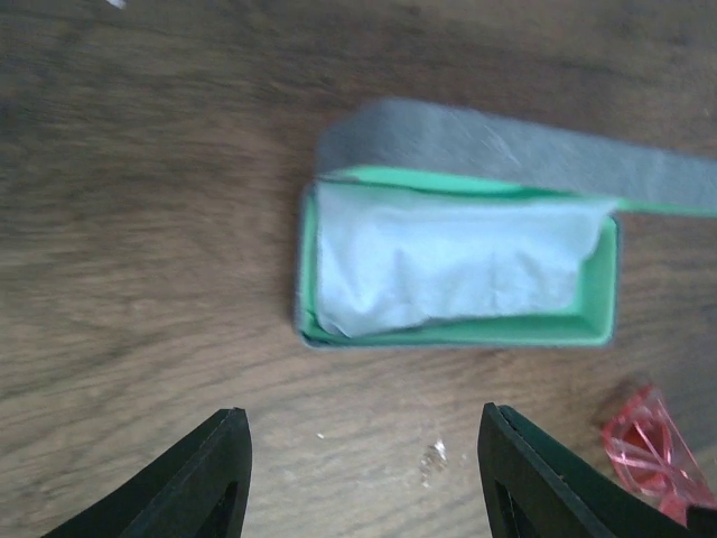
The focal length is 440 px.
> Distance the end effector must still advance to come level with the light blue cloth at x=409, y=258?
a: 0.108 meters
b: 0.066 meters
c: 0.025 meters
d: 0.041 meters
a
> aligned with the light blue cloth within 0.009 meters?
a: Yes
b: No
b
